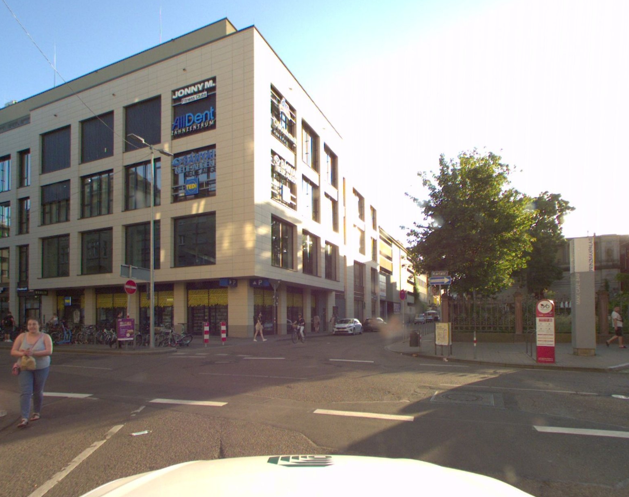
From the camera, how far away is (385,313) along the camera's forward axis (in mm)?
63918

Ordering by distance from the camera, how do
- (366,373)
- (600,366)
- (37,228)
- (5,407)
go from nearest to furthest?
(5,407)
(366,373)
(600,366)
(37,228)

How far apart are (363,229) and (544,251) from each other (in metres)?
30.1

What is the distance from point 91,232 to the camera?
97.4 ft

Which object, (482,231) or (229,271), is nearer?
(482,231)

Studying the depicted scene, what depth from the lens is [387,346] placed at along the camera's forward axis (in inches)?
864

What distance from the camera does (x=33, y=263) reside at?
1259 inches

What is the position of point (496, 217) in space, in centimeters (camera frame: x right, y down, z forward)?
(955, -149, 2177)

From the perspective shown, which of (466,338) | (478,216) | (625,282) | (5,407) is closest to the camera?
(5,407)

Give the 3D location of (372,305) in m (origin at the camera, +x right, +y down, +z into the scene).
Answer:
(8.43, 8.35, 57.92)

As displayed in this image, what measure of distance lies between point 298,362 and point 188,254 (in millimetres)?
44203

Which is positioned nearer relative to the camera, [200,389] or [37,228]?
[200,389]

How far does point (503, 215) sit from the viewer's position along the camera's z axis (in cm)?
2127

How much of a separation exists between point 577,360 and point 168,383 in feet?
45.4

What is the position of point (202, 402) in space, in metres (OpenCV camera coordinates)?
(-2.09, 2.79, 6.84)

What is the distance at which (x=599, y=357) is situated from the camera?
47.5 feet

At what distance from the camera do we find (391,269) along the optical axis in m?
69.2

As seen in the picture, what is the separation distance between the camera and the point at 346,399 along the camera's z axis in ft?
22.5

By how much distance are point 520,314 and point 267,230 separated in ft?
49.3

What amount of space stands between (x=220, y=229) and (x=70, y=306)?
1692 centimetres

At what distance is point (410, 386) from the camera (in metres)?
8.27

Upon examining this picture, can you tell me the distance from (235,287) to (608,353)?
19.3m
